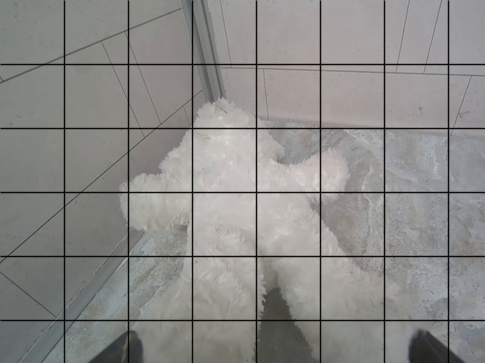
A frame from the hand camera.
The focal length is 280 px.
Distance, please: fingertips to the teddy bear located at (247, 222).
13.3 centimetres.

